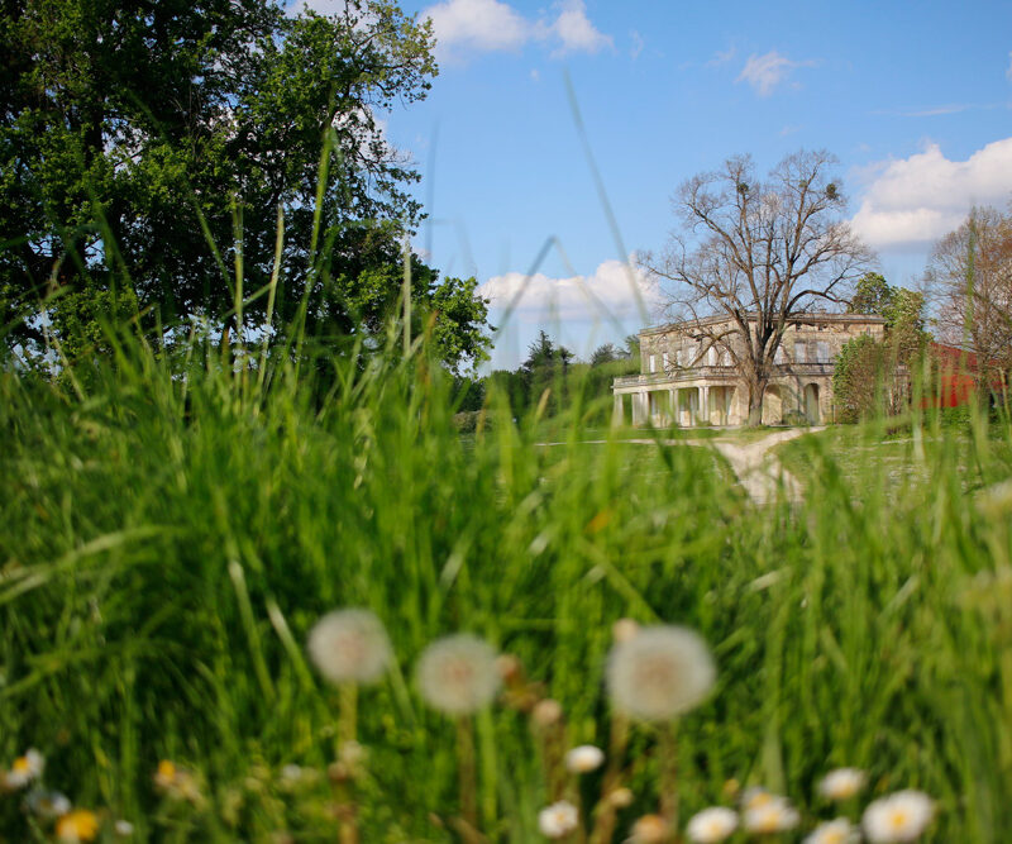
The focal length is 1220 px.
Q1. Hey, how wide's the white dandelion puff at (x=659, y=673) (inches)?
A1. ~1.8 in.

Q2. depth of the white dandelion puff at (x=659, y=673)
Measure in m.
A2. ~0.507 m.

